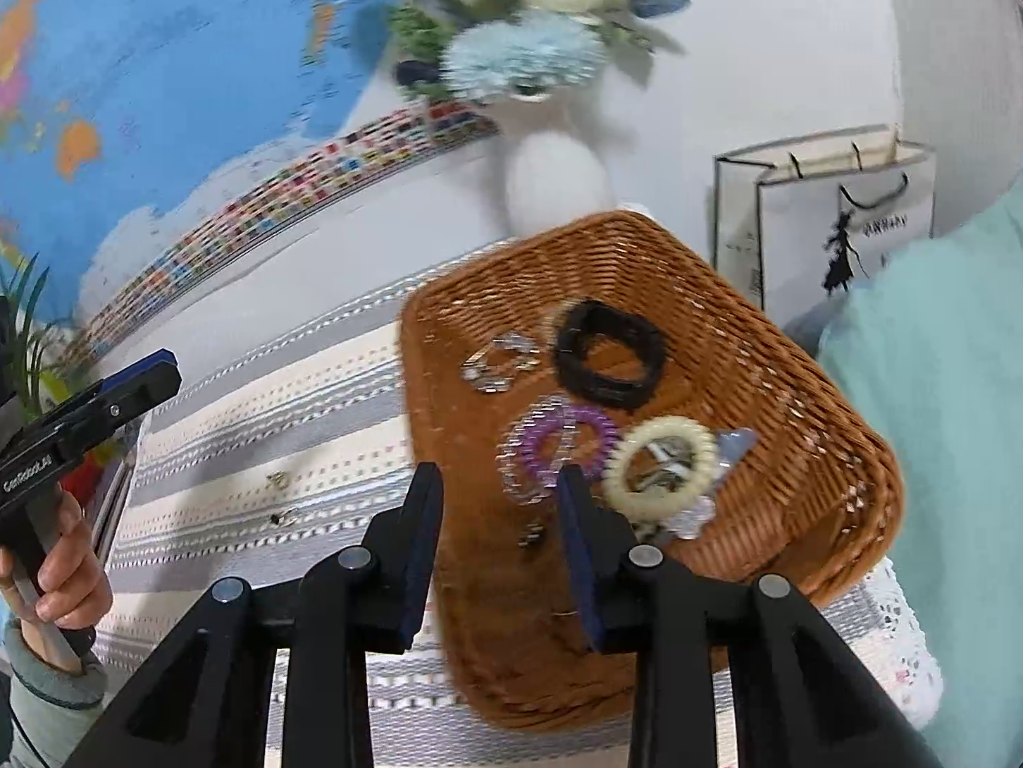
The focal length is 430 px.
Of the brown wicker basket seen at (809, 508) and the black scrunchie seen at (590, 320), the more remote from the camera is the black scrunchie.
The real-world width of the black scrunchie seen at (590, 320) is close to 6.1 cm.
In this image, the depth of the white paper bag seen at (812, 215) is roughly 33.9 cm.
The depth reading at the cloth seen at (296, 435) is 36.1 cm.
